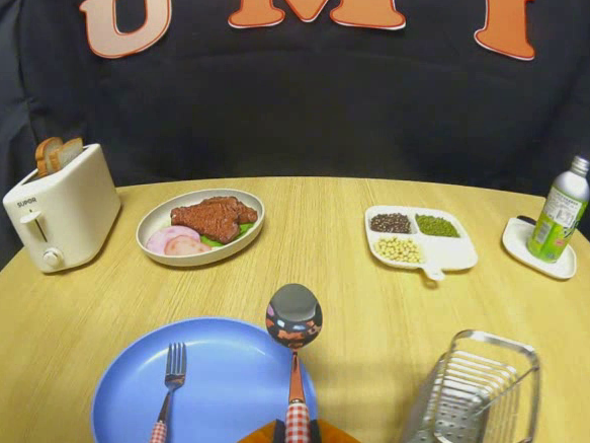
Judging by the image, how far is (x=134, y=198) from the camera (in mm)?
653

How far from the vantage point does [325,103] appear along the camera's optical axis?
2.171 ft

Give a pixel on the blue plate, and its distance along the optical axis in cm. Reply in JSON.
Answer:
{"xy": [219, 386], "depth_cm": 25.4}

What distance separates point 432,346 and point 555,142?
72.0 cm

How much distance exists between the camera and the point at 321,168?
29.67 inches

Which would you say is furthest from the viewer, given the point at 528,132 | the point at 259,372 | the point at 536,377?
the point at 528,132

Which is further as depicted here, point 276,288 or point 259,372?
point 276,288

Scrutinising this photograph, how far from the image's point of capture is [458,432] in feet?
0.639

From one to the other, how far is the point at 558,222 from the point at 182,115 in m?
0.758

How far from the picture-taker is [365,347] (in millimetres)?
295

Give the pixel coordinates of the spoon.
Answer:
(296,371)

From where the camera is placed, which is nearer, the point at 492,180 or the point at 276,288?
the point at 276,288

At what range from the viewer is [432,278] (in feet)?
1.156

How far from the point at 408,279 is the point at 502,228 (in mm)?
246

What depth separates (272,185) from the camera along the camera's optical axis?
64.7 centimetres

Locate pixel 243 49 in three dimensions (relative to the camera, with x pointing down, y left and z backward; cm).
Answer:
(-42.2, 10.4, -60.1)

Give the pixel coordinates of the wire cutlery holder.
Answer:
[474, 403]

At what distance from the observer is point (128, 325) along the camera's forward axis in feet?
1.085

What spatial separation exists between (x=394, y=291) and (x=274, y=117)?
50.8cm

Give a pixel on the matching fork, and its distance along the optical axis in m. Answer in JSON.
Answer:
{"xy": [162, 422], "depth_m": 0.202}

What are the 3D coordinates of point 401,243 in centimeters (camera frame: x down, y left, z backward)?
(3.0, -14.2, -42.8)
